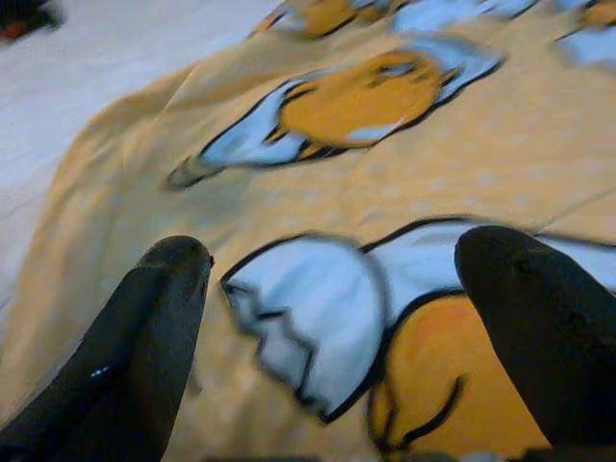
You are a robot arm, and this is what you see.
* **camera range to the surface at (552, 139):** 26 cm
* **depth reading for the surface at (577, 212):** 22 cm
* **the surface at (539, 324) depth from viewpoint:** 7 cm
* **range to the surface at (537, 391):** 8 cm
